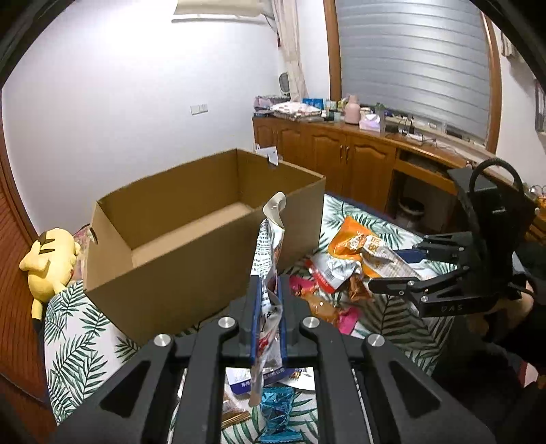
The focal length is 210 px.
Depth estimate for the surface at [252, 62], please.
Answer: 68.1 inches.
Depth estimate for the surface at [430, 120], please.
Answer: 43.8 inches.
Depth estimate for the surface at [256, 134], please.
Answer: 85.5 inches.
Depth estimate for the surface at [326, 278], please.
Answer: 11.0 inches.
